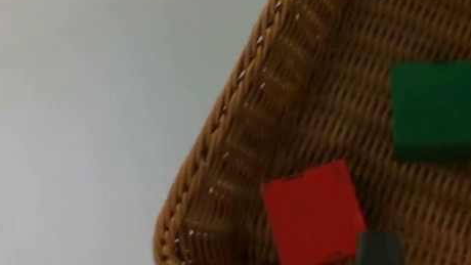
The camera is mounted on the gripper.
Width-wise, the red cube at x=312, y=207 comes in at 48 mm.
The range from the camera to the red cube at x=312, y=207 is 334 mm.
